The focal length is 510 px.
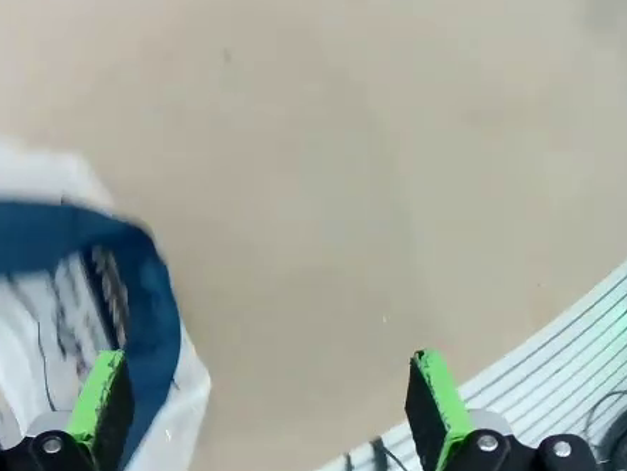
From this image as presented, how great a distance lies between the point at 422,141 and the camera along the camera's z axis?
520 millimetres

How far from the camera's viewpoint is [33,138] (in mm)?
418

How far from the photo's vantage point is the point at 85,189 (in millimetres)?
433

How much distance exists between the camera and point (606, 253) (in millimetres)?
596

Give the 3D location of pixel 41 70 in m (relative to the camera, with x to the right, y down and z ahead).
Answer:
(-0.254, -0.155, 0.417)

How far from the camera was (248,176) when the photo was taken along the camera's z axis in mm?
475

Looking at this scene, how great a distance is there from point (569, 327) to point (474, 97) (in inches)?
17.22

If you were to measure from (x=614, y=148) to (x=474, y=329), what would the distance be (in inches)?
12.41

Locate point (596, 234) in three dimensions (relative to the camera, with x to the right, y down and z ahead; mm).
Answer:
(363, 1, 590)

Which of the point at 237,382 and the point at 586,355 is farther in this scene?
the point at 586,355

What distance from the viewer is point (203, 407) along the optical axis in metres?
0.466

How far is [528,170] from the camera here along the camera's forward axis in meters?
0.556

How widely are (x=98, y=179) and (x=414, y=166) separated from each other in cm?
31.3

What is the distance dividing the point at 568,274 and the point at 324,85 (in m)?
0.372

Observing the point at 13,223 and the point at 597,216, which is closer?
the point at 13,223

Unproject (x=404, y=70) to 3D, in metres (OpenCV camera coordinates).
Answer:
(0.097, -0.172, 0.511)

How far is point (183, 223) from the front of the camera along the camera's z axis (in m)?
0.460

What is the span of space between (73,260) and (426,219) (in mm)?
350

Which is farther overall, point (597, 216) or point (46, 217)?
point (597, 216)

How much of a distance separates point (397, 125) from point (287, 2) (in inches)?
6.65

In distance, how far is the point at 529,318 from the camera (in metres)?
0.566
